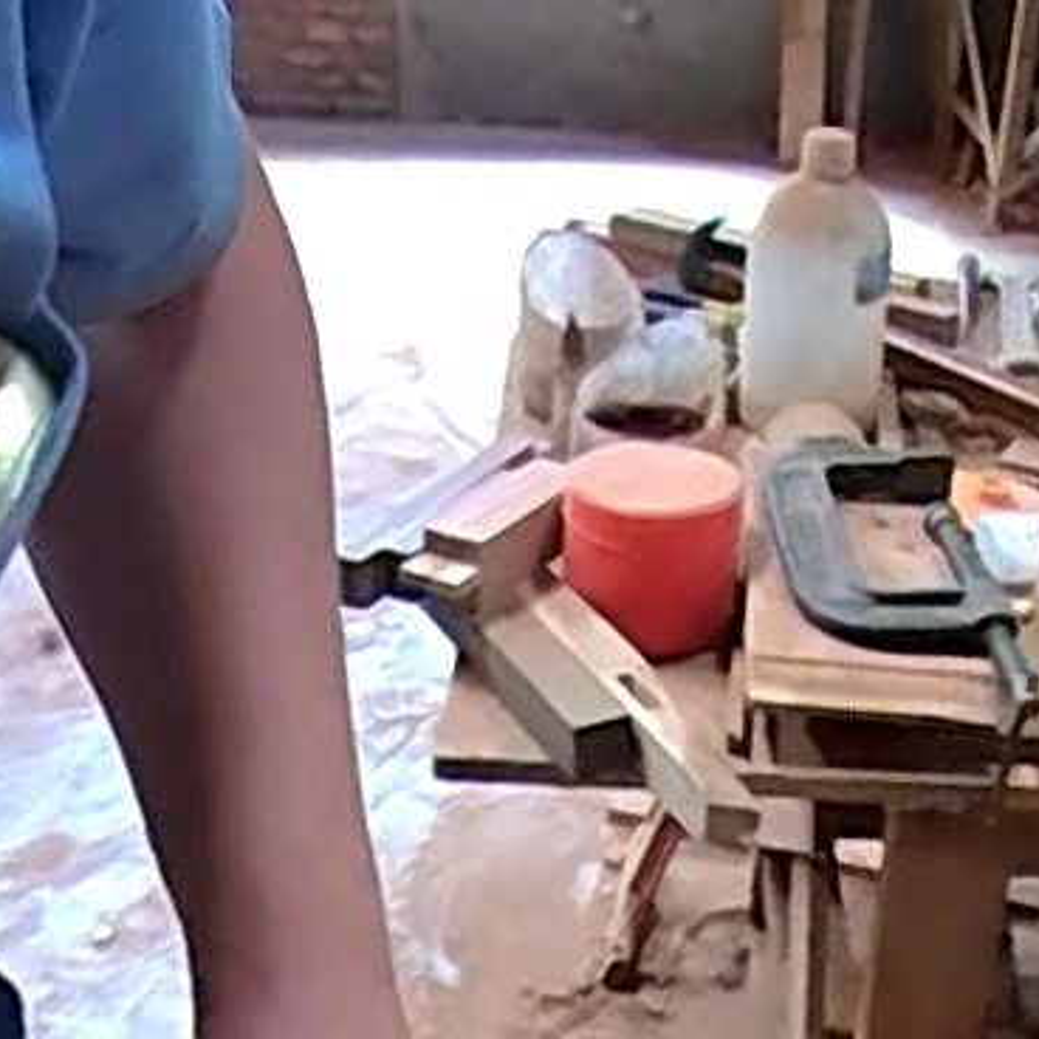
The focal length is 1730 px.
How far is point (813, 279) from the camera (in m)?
1.11
